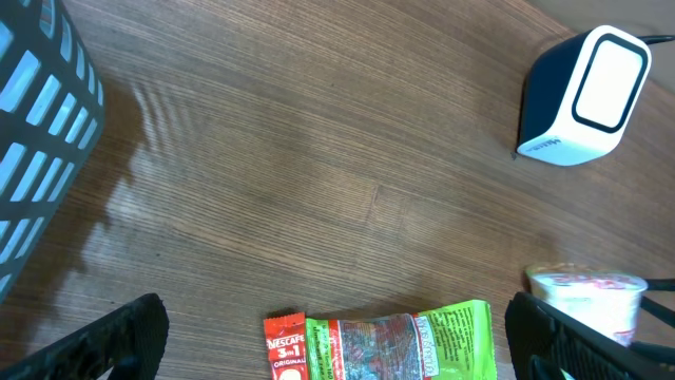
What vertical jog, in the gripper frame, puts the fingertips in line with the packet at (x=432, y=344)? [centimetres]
down: 17.0 centimetres
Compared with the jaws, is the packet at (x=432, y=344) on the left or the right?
right
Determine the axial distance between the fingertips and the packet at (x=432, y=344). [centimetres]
roughly 13.0 centimetres
